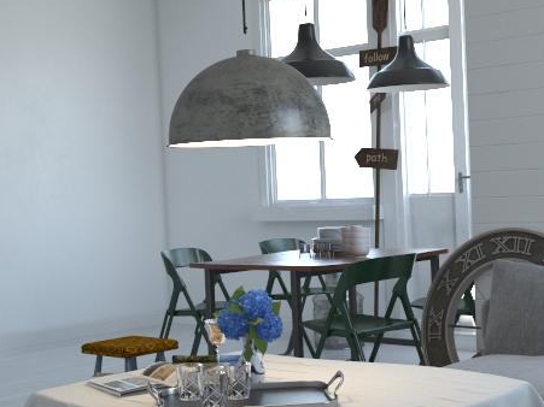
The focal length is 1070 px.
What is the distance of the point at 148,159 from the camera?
11.4 metres

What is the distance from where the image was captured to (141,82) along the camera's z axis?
1131cm

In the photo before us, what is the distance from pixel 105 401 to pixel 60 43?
7389 millimetres

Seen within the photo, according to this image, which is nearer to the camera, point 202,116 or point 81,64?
point 202,116

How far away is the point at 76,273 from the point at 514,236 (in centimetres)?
569

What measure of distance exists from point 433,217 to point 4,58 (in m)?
4.27

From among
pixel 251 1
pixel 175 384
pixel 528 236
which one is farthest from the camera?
pixel 251 1

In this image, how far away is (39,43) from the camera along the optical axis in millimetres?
10345

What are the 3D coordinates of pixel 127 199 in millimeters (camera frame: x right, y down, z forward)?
(-1515, -44, 11131)

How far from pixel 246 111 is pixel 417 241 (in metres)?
6.05

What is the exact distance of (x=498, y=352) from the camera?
212 inches

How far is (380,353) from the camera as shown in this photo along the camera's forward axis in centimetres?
889

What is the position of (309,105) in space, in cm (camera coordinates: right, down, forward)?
(13, -33, 364)

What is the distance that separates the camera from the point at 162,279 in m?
11.5

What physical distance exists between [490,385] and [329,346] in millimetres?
5508

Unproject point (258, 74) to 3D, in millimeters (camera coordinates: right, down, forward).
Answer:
(-46, -437, 3618)

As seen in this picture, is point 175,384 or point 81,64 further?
point 81,64

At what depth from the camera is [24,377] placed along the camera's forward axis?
836 cm

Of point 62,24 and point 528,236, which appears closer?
point 528,236

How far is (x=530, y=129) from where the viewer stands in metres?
5.99

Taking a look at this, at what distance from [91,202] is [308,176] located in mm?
2258

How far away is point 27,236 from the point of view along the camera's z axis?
1019 cm

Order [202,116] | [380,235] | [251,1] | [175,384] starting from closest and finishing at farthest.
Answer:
[202,116]
[175,384]
[380,235]
[251,1]
